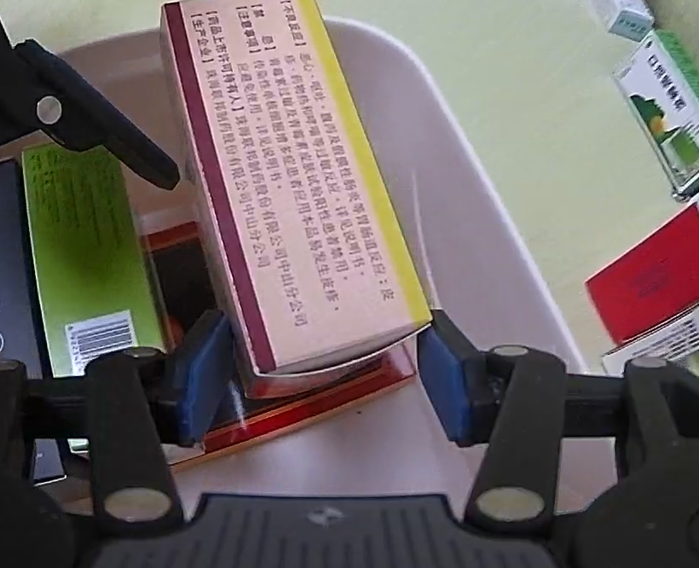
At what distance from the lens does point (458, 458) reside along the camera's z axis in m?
0.302

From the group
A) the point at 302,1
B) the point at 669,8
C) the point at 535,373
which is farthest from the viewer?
the point at 669,8

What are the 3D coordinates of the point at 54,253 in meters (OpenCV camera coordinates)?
(-0.104, -0.008, 0.209)

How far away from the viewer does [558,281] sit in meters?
0.373

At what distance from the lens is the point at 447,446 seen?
0.304 meters

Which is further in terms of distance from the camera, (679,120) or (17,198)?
(679,120)

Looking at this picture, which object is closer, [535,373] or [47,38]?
[535,373]

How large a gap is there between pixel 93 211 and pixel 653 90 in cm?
39.9

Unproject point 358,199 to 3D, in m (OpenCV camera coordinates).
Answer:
(0.002, -0.018, 0.138)

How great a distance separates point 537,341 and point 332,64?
0.135 metres

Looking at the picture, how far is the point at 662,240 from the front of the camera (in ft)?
1.007

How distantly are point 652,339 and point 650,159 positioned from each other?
0.589 feet

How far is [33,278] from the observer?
0.210 metres

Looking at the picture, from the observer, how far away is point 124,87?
240 mm

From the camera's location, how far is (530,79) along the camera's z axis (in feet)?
1.443

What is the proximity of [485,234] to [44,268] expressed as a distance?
0.165 metres

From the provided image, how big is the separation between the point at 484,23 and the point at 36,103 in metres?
0.404

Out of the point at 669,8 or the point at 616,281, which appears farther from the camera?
the point at 669,8

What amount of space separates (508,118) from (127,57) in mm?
273

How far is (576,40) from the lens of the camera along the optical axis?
47.3 cm

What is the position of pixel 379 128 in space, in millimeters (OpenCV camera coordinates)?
(14, -71, 288)

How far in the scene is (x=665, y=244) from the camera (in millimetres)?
305

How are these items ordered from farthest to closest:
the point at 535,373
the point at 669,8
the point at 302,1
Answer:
1. the point at 669,8
2. the point at 302,1
3. the point at 535,373
